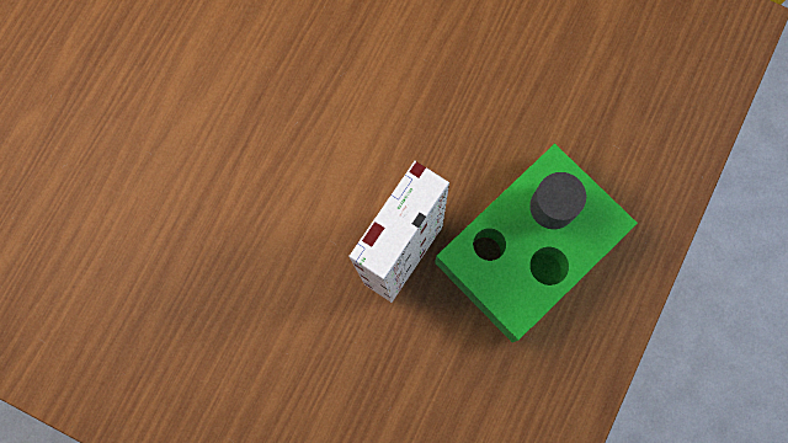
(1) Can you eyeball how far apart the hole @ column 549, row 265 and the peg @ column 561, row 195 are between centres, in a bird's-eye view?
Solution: 70mm
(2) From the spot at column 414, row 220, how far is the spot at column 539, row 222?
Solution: 218mm
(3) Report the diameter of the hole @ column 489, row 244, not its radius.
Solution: 38mm
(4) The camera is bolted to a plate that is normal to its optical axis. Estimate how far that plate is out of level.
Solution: 11 deg
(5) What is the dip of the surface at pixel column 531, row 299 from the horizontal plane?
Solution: 0 deg
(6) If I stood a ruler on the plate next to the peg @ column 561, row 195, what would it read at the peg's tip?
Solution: 56mm
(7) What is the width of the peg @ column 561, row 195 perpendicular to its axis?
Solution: 54mm
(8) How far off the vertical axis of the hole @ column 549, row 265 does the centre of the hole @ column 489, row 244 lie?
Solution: 72mm
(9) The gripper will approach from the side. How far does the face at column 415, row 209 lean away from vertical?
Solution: 90 deg
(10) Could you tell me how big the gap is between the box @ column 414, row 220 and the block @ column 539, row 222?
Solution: 17mm
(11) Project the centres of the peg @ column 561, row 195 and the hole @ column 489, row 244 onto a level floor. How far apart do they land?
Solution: 87mm
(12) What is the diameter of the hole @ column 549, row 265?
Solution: 45mm
